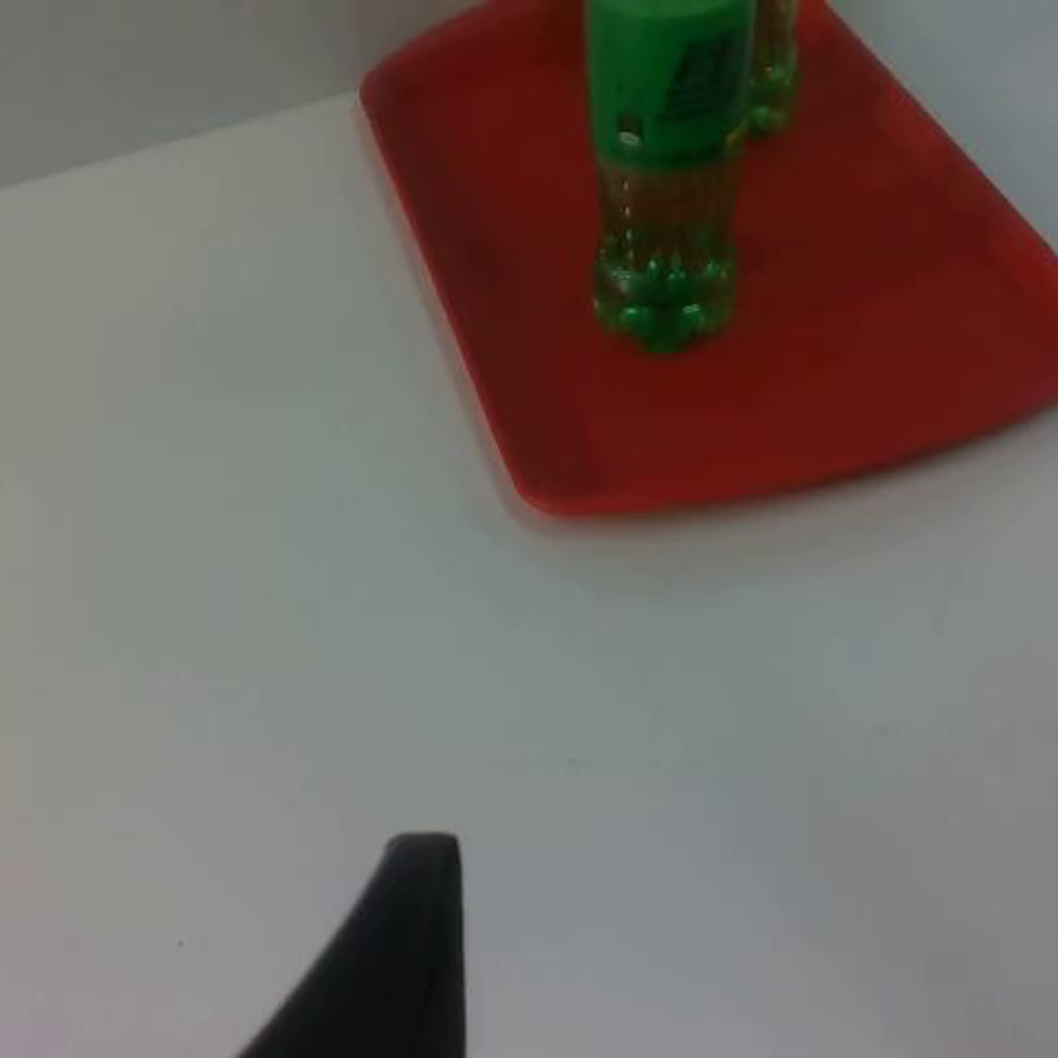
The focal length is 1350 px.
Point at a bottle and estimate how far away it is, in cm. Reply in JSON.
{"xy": [668, 60], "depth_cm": 47.4}
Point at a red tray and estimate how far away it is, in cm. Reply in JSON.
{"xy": [909, 320], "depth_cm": 58.3}
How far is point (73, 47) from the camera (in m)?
0.671
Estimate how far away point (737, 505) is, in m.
0.531
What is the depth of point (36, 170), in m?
0.710
